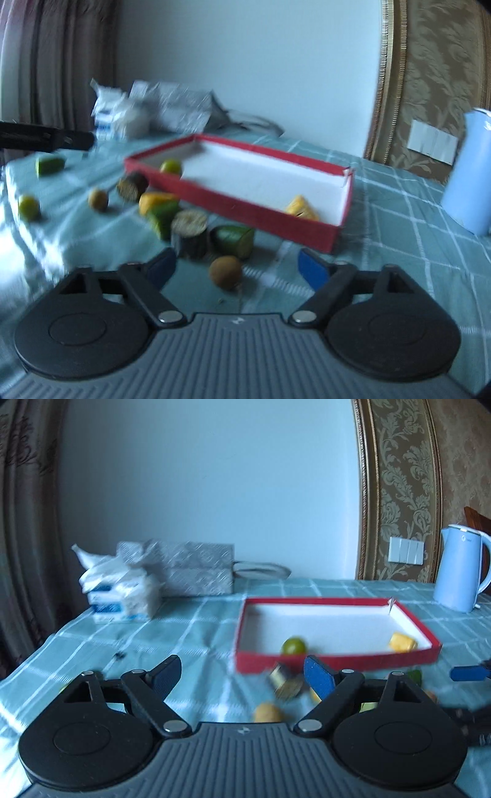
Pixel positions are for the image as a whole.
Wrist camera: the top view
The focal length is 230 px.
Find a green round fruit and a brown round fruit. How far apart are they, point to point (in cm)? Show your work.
Green round fruit: at (171, 166), depth ≈ 31.0 cm
Brown round fruit: at (226, 272), depth ≈ 17.2 cm
Offset across the image ≈ 13.0 cm
Depth offset = 31.0 - 17.2 = 13.8 cm
Distance = √(offset across the image² + depth offset²) = √(13.0² + 13.8²) = 19.0 cm
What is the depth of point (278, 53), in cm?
67.1
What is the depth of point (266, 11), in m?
0.613
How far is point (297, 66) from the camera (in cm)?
66.2
